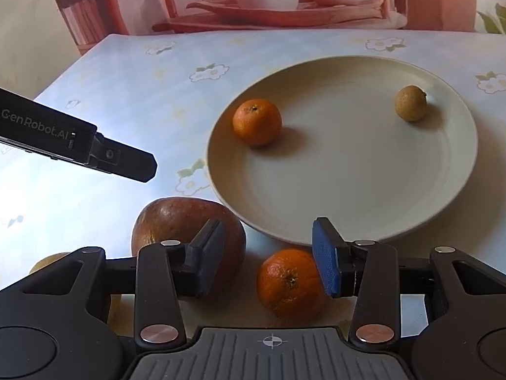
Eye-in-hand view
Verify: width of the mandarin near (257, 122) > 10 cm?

nope

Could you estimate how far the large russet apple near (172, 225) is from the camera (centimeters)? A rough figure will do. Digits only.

17

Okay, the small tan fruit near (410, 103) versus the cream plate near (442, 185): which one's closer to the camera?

cream plate

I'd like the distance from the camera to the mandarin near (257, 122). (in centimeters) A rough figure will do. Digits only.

28

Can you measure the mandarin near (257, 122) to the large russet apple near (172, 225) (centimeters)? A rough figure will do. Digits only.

13

